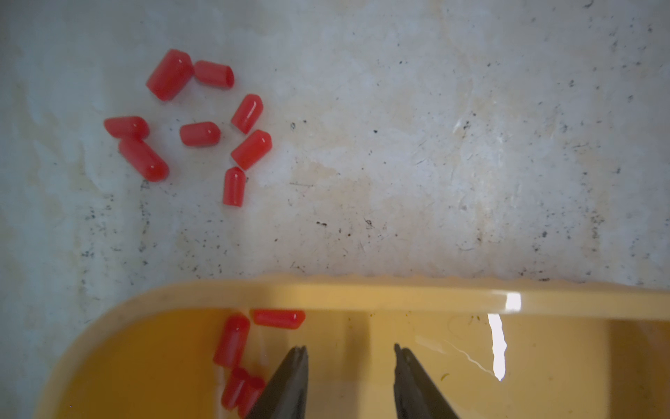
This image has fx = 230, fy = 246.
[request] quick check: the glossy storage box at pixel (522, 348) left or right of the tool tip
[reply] Right
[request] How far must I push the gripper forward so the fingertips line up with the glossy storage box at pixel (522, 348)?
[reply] 0.011 metres
